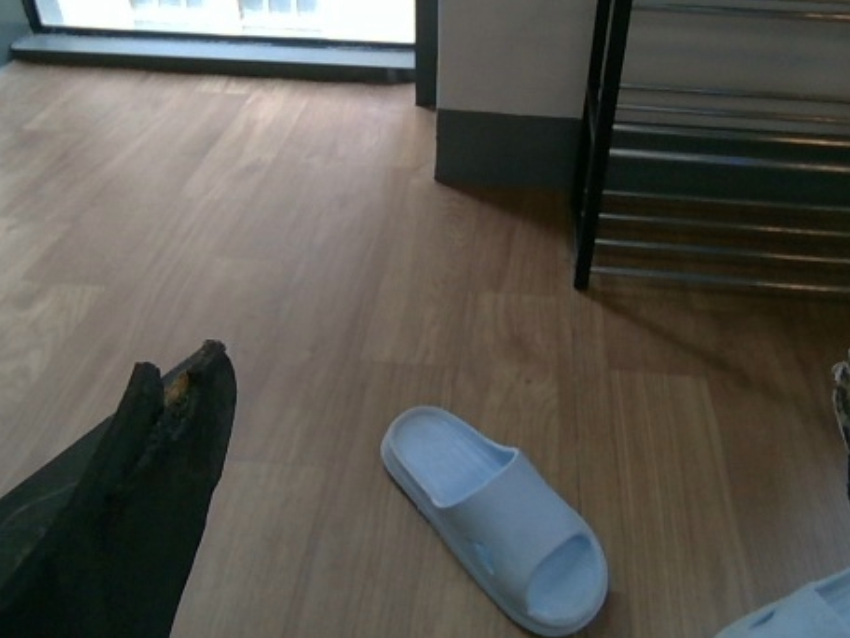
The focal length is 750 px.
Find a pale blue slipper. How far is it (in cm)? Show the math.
Position in the image: (530, 551)
Opposite edges: (455, 553), (539, 477)
Span in the image = √((539 - 455)² + (553 - 477)²) = 113 px
Physical span ≈ 9.0 cm
Depth = focal length × physical span / span in the image = 750 × 9.0 / 113 = 59.7 cm
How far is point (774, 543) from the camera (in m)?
0.624
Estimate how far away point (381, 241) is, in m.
0.971
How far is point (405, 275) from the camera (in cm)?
90.8
